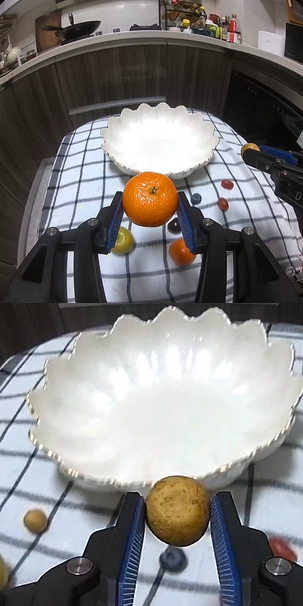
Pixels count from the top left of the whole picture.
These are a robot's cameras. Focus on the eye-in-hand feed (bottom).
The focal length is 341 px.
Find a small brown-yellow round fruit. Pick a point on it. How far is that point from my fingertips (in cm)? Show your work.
Where the fingertips would meet: pixel (181, 504), depth: about 12.9 cm
Small brown-yellow round fruit: pixel (178, 510), depth: about 11.4 cm
Ahead = object depth - fingertip depth = 11.4 - 12.9 = -1.5 cm
Right of the fingertips: about -0.1 cm
Down from the fingertips: about -0.2 cm
Total distance = sqrt(ahead^2 + right^2 + down^2) = sqrt((-1.5)^2 + (-0.1)^2 + (-0.2)^2) = 1.5 cm
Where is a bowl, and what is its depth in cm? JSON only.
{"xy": [61, 383], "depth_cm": 38.3}
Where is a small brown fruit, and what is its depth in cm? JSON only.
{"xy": [34, 520], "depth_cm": 28.0}
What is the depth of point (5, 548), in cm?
27.3
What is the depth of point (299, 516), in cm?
27.1
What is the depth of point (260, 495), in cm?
29.5
